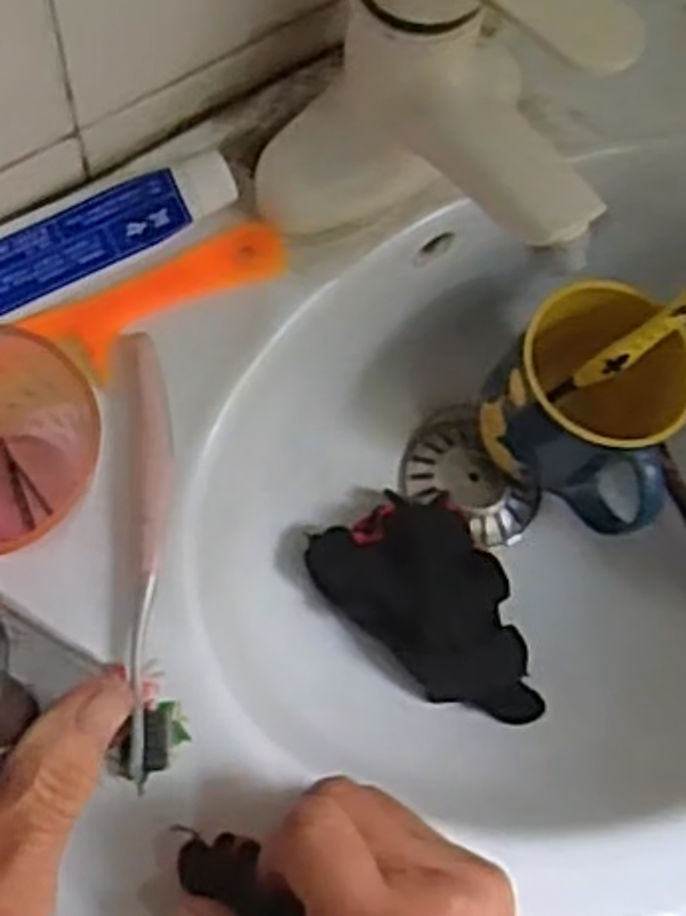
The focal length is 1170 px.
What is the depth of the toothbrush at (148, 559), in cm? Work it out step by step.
Edge pixels: (142, 331), (148, 775)
True span across the view ≈ 18.4 cm
Apparent span = √((148 − 142)² + (775 − 331)²) = 444 px
Depth = focal length × true span / apparent span = 1170 × 18.4 / 444 = 48.5 cm
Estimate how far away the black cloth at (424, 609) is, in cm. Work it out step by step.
Edge pixels: (333, 525), (538, 719)
True span across the view ≈ 14.2 cm
Apparent span = √((538 − 333)² + (719 − 525)²) = 282 px
Depth = focal length × true span / apparent span = 1170 × 14.2 / 282 = 58.9 cm
